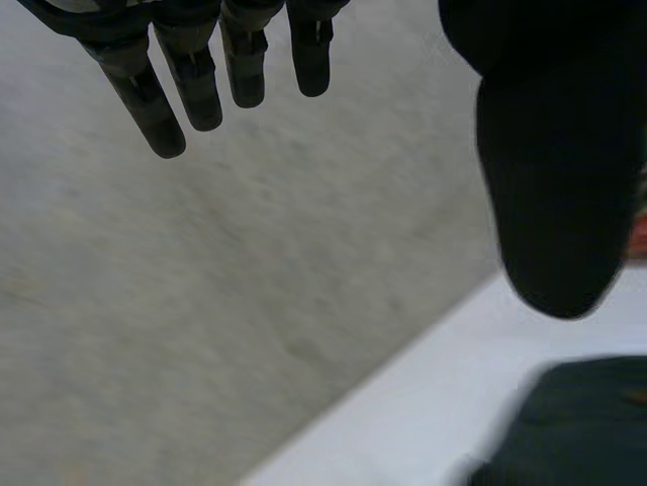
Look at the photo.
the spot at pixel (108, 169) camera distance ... 582 millimeters
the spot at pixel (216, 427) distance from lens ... 578 millimeters
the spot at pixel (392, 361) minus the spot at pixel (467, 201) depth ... -108 millimeters
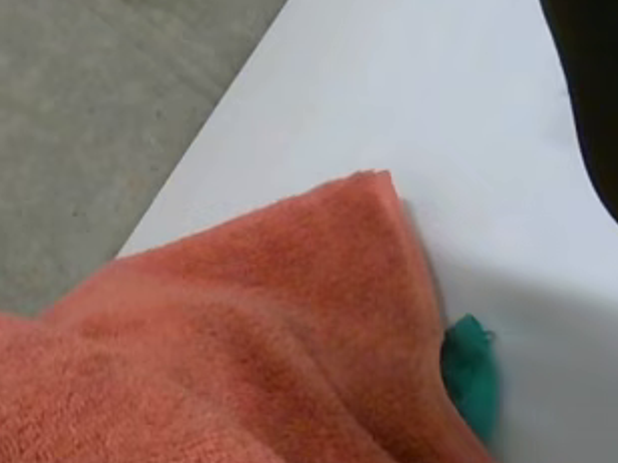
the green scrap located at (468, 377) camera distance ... 280 millimeters
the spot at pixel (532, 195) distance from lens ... 319 millimeters
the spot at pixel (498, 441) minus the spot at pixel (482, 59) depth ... -127 millimeters
